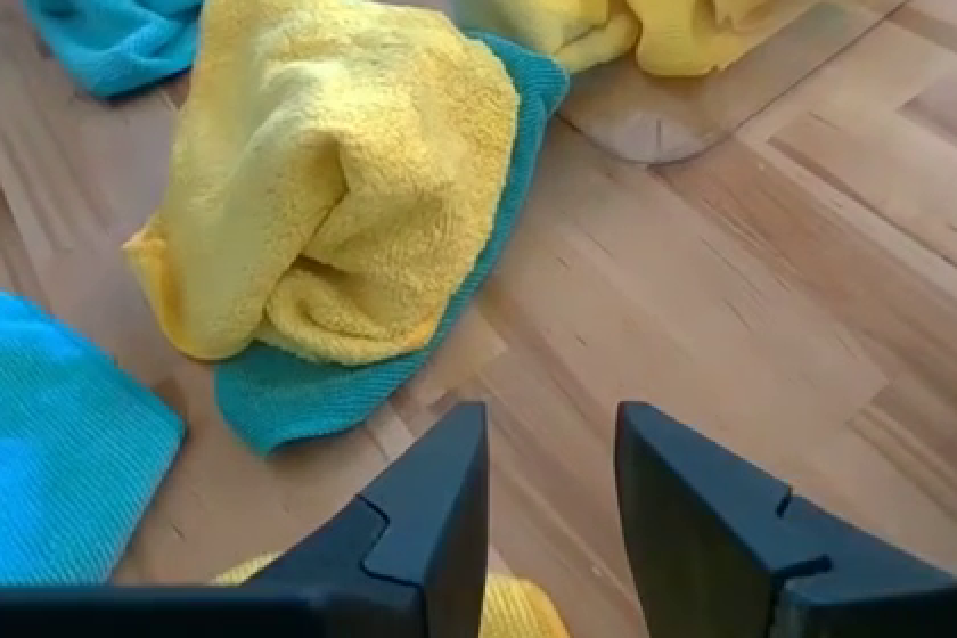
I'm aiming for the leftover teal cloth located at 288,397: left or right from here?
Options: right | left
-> left
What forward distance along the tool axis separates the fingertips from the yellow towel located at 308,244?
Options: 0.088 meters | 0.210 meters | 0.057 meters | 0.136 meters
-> 0.136 meters
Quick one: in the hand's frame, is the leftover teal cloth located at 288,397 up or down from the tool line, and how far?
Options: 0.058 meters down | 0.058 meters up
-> 0.058 meters down
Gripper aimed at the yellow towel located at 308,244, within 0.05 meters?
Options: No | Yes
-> No
